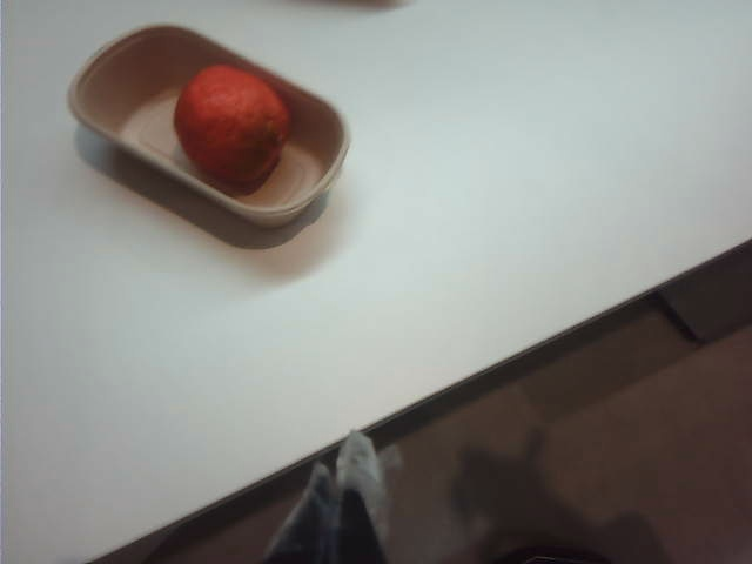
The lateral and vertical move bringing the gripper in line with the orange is 9 centimetres to the left and 1 centimetre up.
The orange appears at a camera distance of 34 centimetres.
